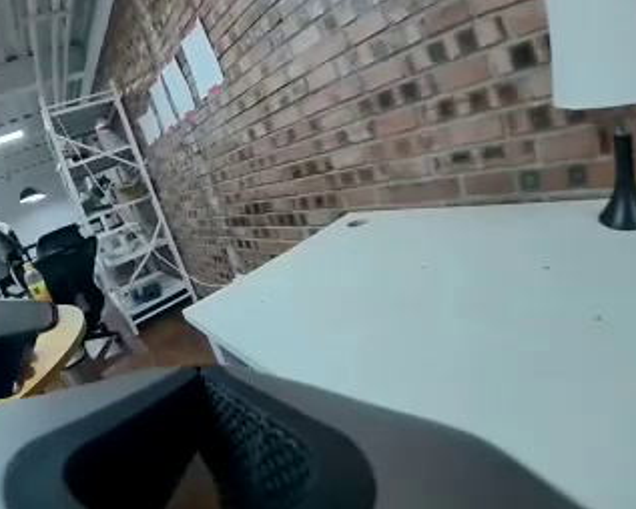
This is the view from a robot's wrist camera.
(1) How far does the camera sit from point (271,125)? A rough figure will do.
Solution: The camera is 1.02 m from point (271,125).
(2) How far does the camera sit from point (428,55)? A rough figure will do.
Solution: The camera is 0.62 m from point (428,55).
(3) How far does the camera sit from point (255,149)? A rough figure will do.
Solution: The camera is 1.13 m from point (255,149).
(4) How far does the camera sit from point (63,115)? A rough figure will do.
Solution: The camera is 1.52 m from point (63,115).
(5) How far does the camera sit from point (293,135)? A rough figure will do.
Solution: The camera is 0.98 m from point (293,135).
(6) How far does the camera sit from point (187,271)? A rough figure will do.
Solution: The camera is 2.36 m from point (187,271).
